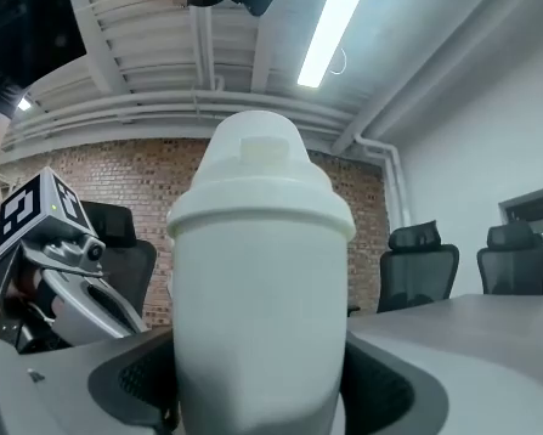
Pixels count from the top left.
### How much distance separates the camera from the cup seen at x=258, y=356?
approximately 57 mm

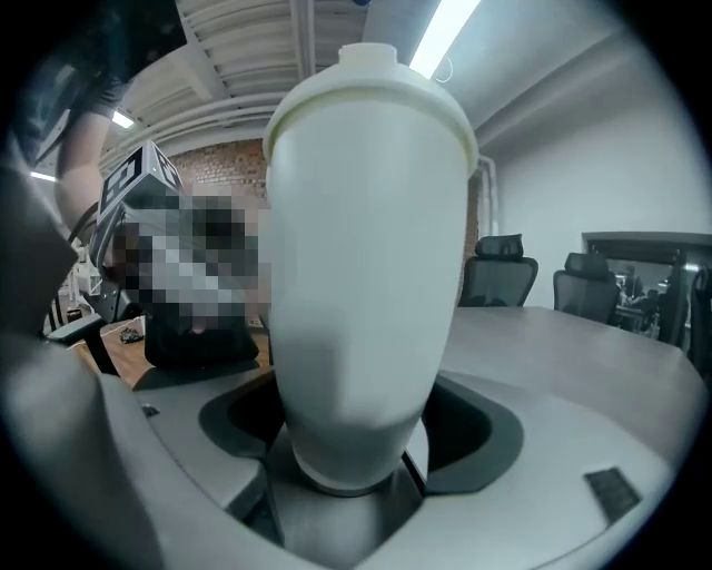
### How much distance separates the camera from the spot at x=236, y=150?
approximately 1453 mm

